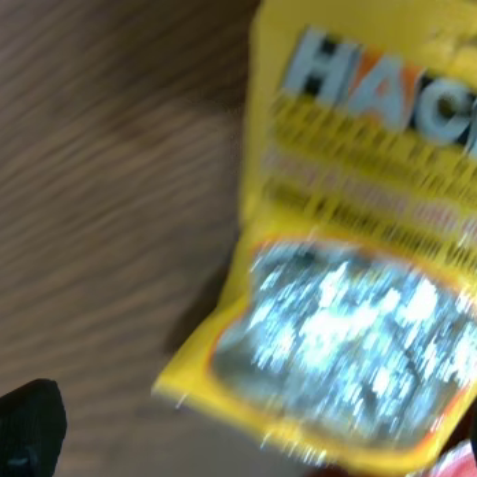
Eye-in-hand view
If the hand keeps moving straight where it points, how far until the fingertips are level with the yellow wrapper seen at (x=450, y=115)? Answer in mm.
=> 52 mm.
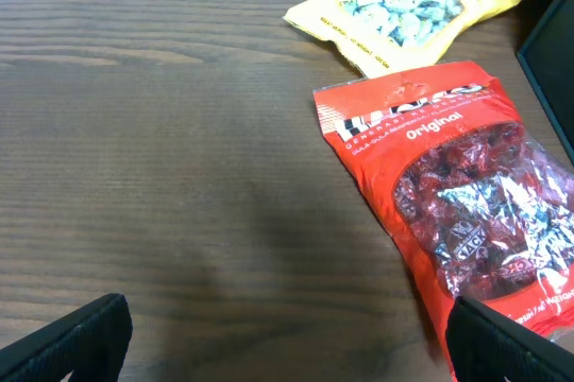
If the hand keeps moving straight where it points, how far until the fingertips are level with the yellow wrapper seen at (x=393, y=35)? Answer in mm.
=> 192 mm.
